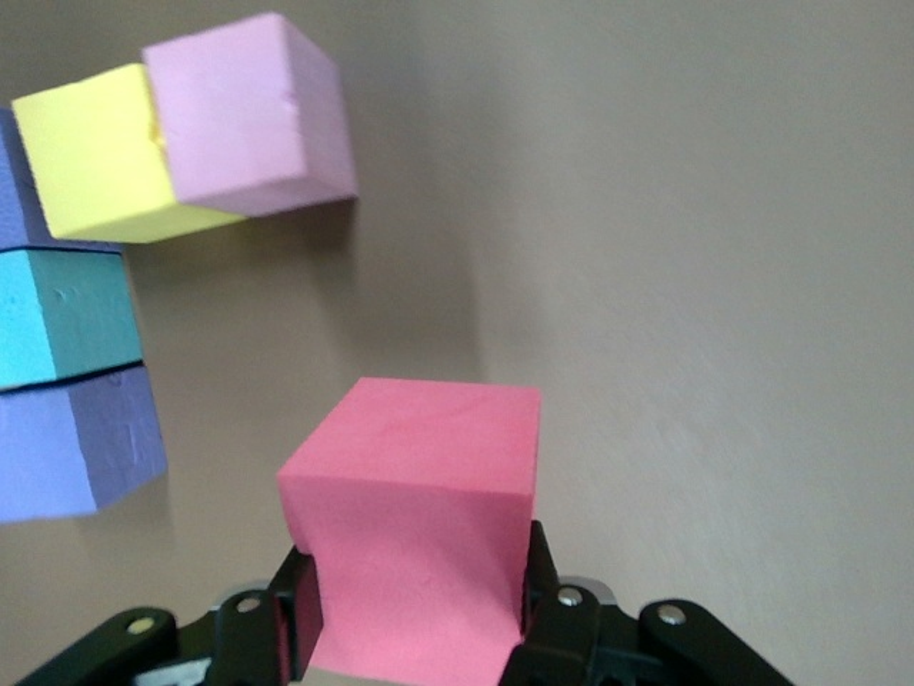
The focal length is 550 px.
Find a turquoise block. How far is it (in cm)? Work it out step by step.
Location: (67, 325)
Edges: (70, 252), (70, 376)
Size in the image = 376 − 252 = 124 px
Real size ≈ 6.1 cm
Depth = focal length × real size / size in the image = 550 × 6.1 / 124 = 27.1 cm
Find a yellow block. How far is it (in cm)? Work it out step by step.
Location: (90, 132)
Edges: (101, 74), (151, 240)
Size in the image = √((151 − 101)² + (240 − 74)²) = 173 px
Real size ≈ 7.6 cm
Depth = focal length × real size / size in the image = 550 × 7.6 / 173 = 24.2 cm
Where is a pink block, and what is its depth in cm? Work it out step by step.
Location: (407, 492)
Edges: (288, 525), (528, 539)
Size in the image = √((528 − 288)² + (539 − 525)²) = 240 px
Real size ≈ 5.7 cm
Depth = focal length × real size / size in the image = 550 × 5.7 / 240 = 13.1 cm
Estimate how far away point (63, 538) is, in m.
0.331
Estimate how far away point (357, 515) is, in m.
0.129
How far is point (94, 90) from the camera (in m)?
0.226
